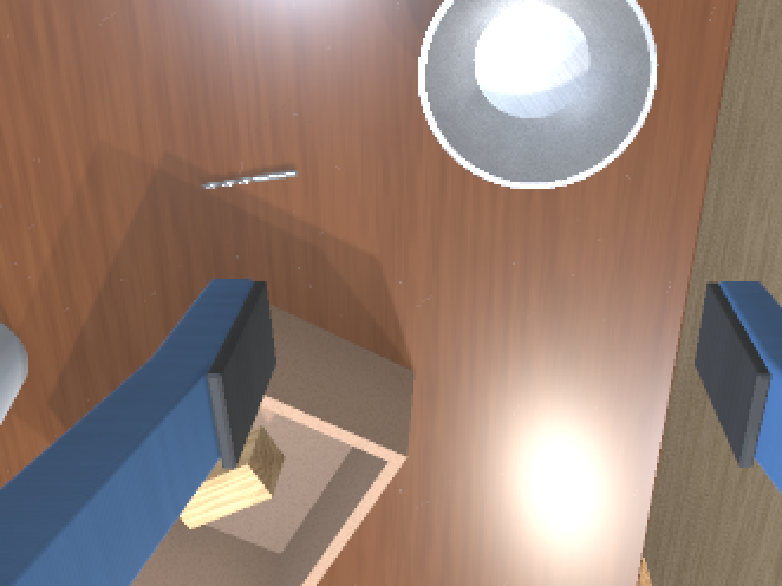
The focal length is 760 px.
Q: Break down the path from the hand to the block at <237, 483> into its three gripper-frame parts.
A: Left 13.8 cm / down 24.0 cm / forward 20.1 cm
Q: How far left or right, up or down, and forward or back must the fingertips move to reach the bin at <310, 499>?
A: Left 10.7 cm / down 28.7 cm / forward 23.4 cm
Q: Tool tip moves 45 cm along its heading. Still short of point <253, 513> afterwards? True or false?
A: False
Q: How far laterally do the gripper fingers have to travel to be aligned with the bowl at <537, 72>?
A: Right 2.9 cm
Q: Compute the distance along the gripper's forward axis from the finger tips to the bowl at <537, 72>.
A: About 24.0 cm
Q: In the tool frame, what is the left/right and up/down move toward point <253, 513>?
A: Left 14.4 cm / down 29.8 cm
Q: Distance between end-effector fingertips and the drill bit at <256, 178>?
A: About 27.3 cm
